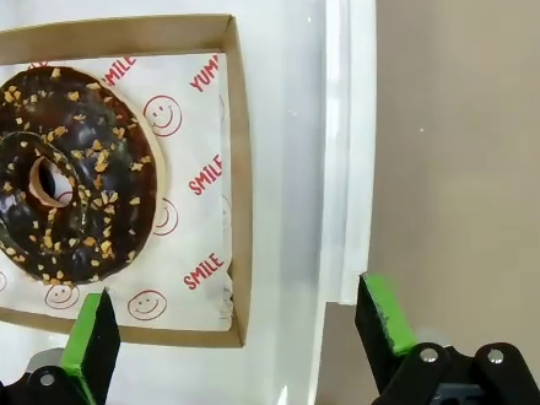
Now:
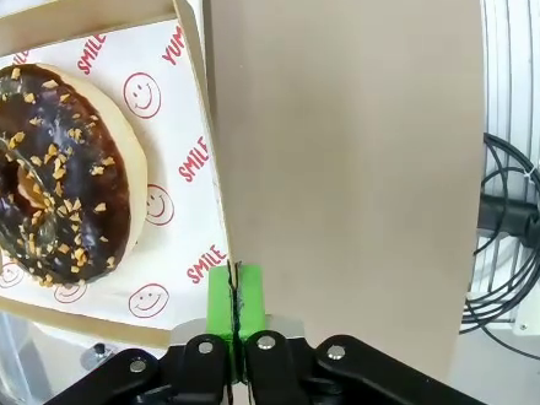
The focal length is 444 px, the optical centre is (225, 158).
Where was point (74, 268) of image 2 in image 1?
moved
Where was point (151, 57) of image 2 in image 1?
moved
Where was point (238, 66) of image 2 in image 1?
[417, 131]
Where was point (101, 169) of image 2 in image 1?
moved
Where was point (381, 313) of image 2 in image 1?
out of view
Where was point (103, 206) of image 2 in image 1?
moved
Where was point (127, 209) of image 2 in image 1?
moved
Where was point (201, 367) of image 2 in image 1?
on the gripper
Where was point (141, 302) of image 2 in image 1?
moved
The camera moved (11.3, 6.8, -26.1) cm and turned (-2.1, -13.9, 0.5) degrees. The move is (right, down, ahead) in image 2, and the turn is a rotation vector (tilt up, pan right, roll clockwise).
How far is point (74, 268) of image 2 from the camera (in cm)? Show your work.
Match in image 1: it moved, so can't triangulate
Estimated depth ~ 16.3 cm
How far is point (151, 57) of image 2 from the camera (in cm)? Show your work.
Match in image 1: it moved, so can't triangulate
Estimated depth ~ 16.2 cm
